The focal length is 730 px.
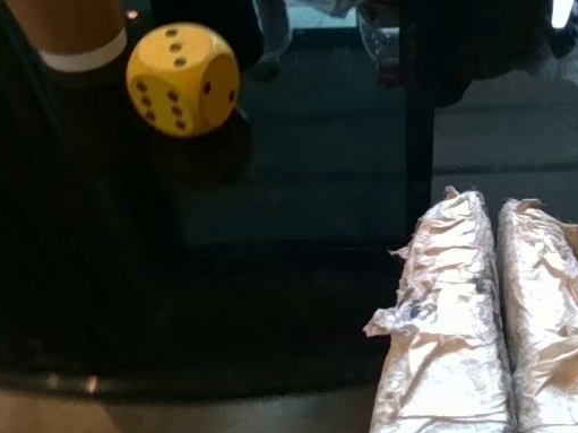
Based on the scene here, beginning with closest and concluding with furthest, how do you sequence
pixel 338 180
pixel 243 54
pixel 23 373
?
pixel 23 373 → pixel 338 180 → pixel 243 54

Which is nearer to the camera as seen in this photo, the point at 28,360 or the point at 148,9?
the point at 28,360

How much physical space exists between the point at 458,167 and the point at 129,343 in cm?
21.0

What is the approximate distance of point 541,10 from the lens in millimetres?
528

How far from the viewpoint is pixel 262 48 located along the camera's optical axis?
53.0 centimetres

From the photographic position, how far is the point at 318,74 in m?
0.51

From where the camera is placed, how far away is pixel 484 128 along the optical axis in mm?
455

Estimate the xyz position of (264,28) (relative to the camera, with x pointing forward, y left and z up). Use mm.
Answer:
(544, 14, 133)

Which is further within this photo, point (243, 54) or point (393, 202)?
point (243, 54)

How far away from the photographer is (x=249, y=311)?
1.269 feet

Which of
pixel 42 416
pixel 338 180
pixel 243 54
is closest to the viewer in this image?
pixel 338 180

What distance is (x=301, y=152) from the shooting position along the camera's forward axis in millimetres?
458

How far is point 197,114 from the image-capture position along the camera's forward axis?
0.46 m

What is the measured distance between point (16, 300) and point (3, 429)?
1.663 ft

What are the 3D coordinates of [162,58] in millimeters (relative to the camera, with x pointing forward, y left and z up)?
(452, 70, 91)

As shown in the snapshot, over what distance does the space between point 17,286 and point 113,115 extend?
134 mm

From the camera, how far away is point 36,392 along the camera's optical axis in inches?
14.95

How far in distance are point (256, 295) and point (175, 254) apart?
5.4 centimetres

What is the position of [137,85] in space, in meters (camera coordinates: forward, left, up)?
(0.459, 0.085, 0.076)

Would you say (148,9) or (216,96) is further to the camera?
(148,9)

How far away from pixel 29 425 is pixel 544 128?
0.66 metres

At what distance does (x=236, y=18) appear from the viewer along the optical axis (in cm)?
55.5

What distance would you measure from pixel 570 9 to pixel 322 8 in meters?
0.18
